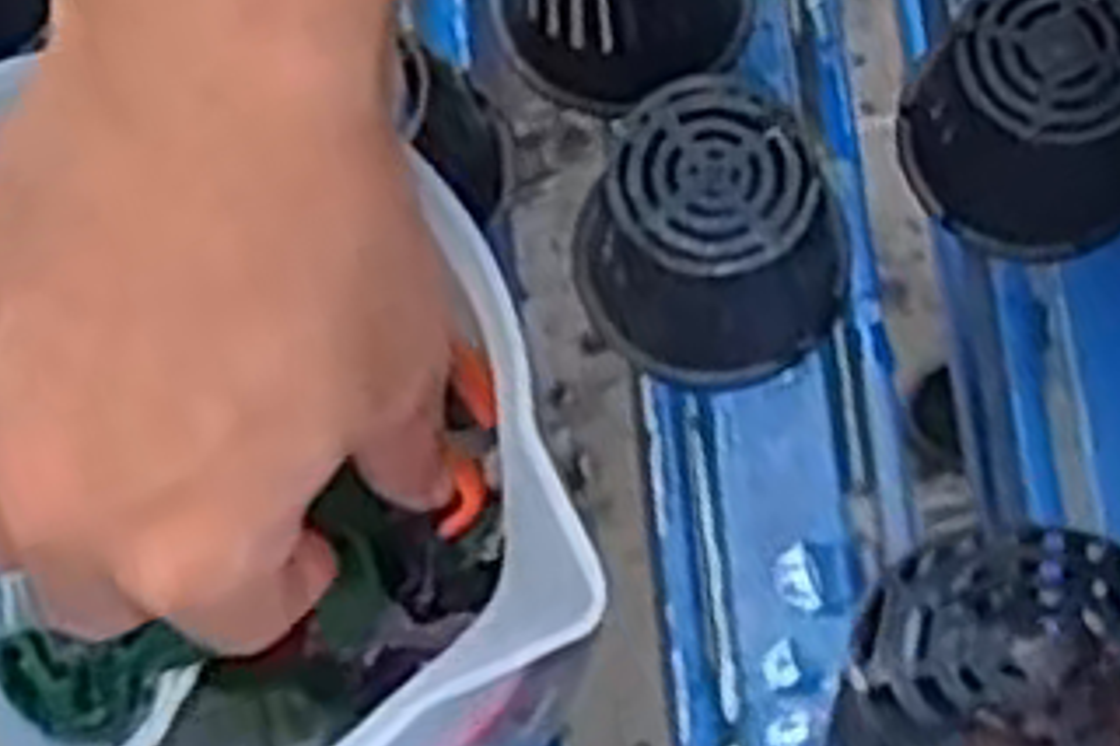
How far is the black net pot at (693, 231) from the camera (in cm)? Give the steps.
Edges: (709, 74), (709, 389)
Actual span: about 8.8 cm
Span in the image = 389 - 74 = 315 px
Focal length: about 2020 px
Distance from the camera = focal length * actual span / span in the image = 2020 * 8.8 / 315 = 56.4 cm
